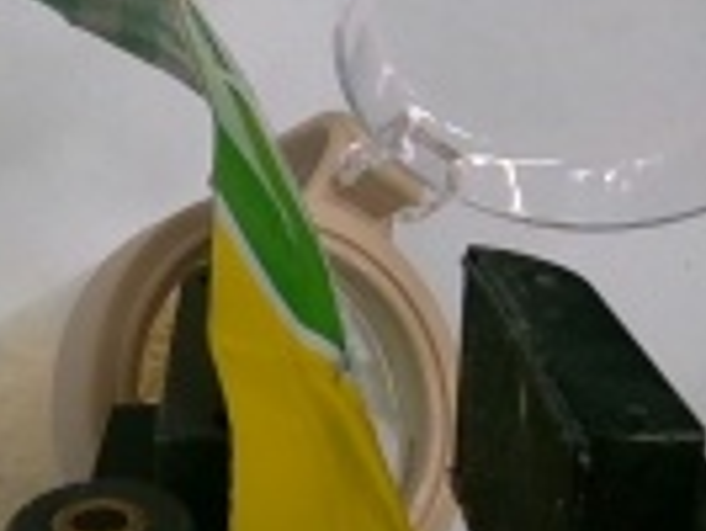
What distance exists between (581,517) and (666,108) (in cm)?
13.9

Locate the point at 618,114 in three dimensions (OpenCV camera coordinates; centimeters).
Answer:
(4.6, -2.6, 20.8)

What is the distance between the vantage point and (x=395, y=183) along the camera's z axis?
8.65 inches

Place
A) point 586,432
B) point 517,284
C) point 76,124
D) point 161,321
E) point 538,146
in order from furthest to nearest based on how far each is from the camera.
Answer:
point 76,124
point 538,146
point 161,321
point 517,284
point 586,432

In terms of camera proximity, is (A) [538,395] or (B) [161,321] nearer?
(A) [538,395]

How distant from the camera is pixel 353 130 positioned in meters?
0.231

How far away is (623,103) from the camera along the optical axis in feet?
0.678

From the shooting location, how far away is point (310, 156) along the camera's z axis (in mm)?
231

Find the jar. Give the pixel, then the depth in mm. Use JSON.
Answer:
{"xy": [135, 331], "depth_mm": 191}

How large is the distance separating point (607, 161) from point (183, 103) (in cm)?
13.8

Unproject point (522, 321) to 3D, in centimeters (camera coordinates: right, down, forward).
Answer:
(1.4, 0.5, 9.6)

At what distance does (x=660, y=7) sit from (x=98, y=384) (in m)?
0.110

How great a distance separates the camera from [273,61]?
33.6 centimetres

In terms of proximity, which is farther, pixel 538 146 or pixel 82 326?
pixel 538 146

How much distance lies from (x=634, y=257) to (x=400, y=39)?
0.220 meters

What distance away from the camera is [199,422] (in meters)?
0.088

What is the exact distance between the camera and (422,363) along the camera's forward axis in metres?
0.225

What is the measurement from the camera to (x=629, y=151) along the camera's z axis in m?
0.212
